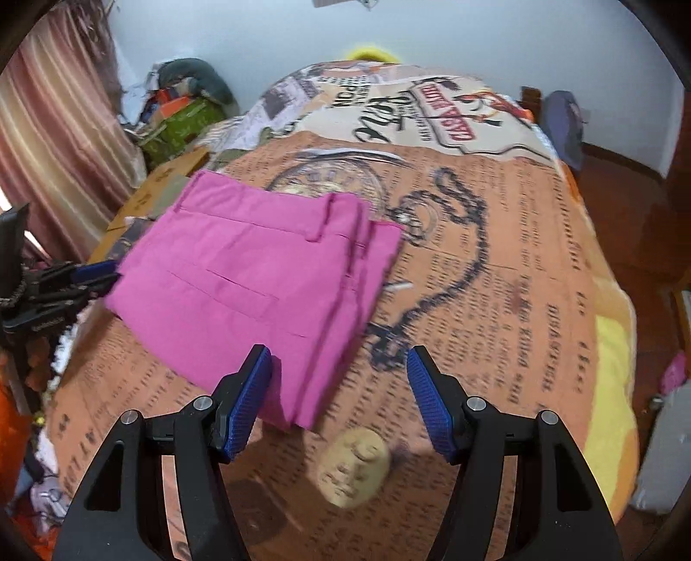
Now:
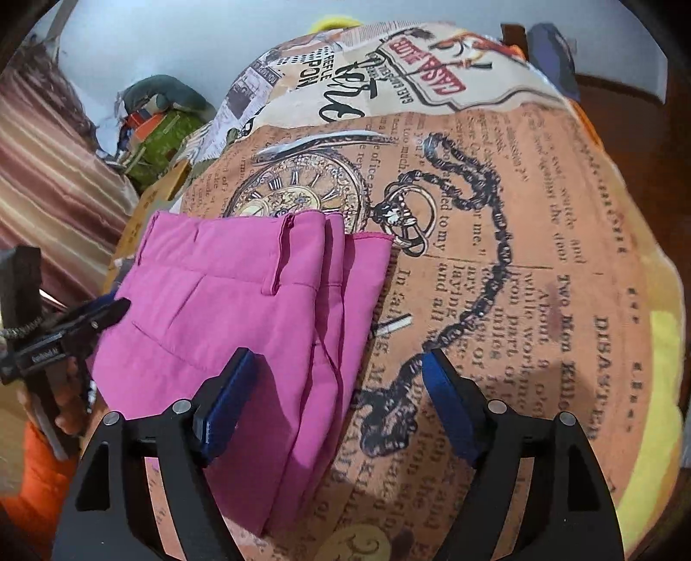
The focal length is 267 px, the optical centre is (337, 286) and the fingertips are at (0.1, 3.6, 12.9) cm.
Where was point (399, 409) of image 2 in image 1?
[400, 340]
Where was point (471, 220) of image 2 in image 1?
[461, 231]
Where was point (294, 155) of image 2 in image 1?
[332, 159]
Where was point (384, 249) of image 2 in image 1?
[398, 234]
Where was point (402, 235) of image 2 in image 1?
[410, 232]
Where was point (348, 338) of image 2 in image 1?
[367, 284]
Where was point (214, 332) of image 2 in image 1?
[262, 262]
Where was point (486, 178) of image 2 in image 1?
[477, 205]
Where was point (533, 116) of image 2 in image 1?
[522, 167]
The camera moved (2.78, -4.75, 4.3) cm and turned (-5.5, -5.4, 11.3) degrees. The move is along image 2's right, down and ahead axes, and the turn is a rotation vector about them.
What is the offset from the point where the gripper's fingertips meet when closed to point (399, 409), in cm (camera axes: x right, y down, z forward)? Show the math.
Match in image 1: (400, 340)
Lens distortion: too large to triangulate
Depth ~ 11.0 cm
Right of the camera ~ 2.8 cm
Down from the camera ~ 5.6 cm
From the fingertips = (right, down, depth) - fingertips = (2.8, 5.6, 11.0) - (0.1, 3.6, 12.9) = (2.7, 2.0, -1.9) cm
Between the fingers? maybe
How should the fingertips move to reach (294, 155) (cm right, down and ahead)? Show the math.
Match in image 1: (332, 159)
Lens distortion: small
Without the rotation = (332, 159) rotated by (5.5, 5.4, -11.3) degrees = (329, 128)
Disparity in x = 329 - 294 = 35 px
Pixels from centre = 329 - 337 = -8 px
Depth = (focal length * move right - pixels from centre * move ahead) / disparity = (267 * 2.78 - (-8) * 4.3) / 35 = (742.26 - (-34.4)) / 35 = 776.66 / 35 = 22.2 cm
Right of the camera ~ -3.9 cm
Down from the camera ~ -12.0 cm
From the fingertips = (right, down, depth) - fingertips = (-3.9, -12.0, 22.2) - (0.1, 3.6, 12.9) = (-4.0, -15.6, 9.3) cm
Between the fingers? no
